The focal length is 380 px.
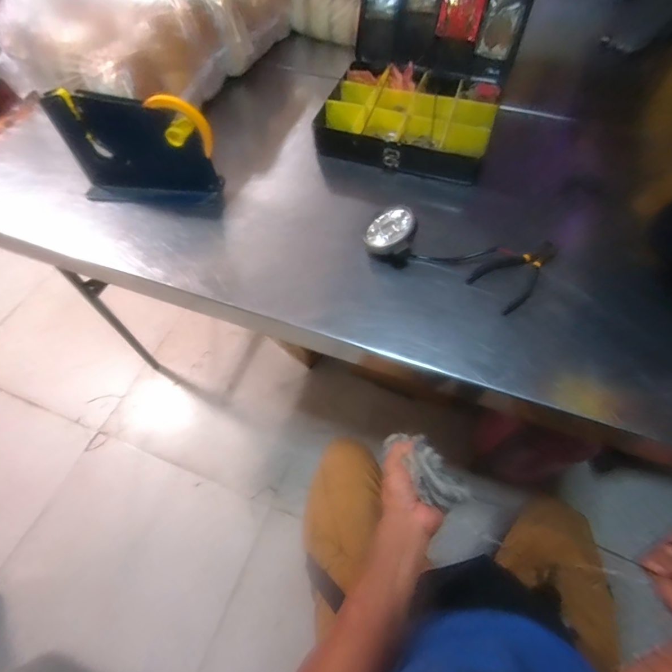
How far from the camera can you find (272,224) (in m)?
0.616

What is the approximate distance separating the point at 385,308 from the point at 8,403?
4.282 ft

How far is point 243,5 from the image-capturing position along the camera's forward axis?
0.725 meters

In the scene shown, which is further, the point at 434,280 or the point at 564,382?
the point at 434,280

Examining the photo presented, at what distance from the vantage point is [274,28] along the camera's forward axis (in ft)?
2.768

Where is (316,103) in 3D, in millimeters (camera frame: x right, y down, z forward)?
(-40, -477, 780)

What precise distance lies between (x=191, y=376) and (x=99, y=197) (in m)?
0.750

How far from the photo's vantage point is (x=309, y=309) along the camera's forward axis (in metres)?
0.526

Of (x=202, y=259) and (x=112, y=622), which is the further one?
(x=112, y=622)

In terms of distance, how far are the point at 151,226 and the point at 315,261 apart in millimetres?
275

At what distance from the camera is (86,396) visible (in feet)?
4.113

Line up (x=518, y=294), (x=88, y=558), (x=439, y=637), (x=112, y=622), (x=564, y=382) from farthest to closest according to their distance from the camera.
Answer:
(x=88, y=558) > (x=112, y=622) > (x=518, y=294) > (x=564, y=382) > (x=439, y=637)

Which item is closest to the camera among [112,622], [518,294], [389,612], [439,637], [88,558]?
[439,637]

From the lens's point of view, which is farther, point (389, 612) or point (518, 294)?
point (518, 294)

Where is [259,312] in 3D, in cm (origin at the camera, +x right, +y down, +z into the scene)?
(-10.3, -3.2, 51.1)

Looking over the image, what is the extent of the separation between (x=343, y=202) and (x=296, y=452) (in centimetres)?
76.5

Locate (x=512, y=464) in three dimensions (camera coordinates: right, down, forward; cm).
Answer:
(49.1, 35.8, 104.3)

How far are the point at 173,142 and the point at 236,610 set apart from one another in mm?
1008

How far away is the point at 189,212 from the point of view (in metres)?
0.619

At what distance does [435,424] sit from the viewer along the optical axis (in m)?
1.154

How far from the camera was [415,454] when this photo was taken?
0.469 meters

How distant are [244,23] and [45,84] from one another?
0.369m

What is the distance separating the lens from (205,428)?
1.152 m
